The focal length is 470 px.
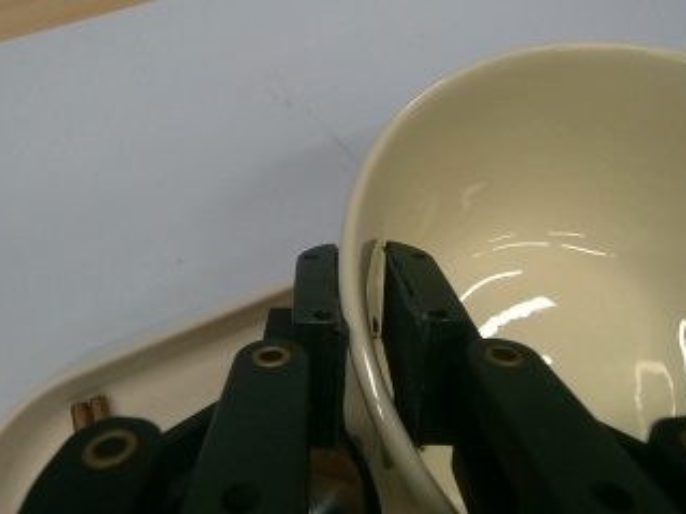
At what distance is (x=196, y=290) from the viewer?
0.15 meters

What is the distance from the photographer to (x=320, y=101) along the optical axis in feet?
0.64

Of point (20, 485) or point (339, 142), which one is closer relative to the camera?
point (20, 485)

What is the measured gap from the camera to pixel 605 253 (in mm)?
133

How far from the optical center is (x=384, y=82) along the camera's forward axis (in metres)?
0.20

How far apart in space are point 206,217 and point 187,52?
3.67 inches

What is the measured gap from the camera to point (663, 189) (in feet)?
0.38

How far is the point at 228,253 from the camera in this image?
0.513 ft

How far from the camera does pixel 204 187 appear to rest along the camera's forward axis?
17.0cm

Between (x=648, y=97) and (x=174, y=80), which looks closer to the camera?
(x=648, y=97)

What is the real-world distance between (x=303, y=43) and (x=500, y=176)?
13.4cm

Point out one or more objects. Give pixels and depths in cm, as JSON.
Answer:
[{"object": "cream bowl", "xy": [586, 215], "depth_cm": 13.1}]

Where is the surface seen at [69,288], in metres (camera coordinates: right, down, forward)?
(-0.090, 0.010, 0.148)

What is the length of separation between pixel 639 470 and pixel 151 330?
0.13m

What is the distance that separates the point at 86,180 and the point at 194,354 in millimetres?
85

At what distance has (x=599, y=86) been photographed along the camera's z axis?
10.2 cm

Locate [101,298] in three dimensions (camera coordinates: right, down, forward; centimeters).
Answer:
(-7.9, 1.4, 14.7)

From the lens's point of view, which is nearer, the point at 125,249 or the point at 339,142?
the point at 125,249
